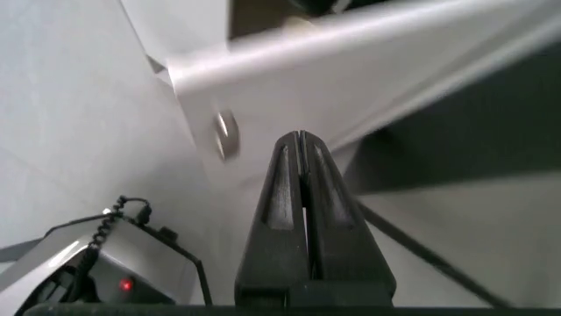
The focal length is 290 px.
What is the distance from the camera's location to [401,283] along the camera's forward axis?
958 millimetres

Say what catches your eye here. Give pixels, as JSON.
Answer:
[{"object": "handle", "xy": [226, 136]}]

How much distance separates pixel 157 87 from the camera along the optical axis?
0.883m
